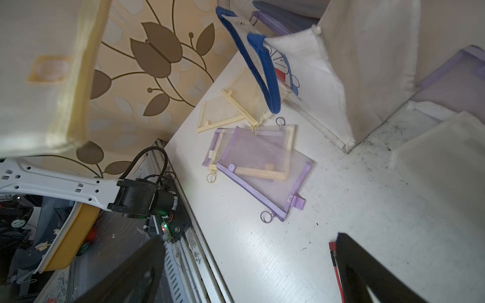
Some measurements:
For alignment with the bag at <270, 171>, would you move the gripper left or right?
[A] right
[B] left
A
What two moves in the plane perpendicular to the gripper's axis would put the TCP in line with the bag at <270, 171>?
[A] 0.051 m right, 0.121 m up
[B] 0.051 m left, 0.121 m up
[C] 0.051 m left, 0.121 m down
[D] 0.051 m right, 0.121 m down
D
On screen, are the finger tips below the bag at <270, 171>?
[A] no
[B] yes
B
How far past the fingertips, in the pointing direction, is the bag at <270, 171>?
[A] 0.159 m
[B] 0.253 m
B
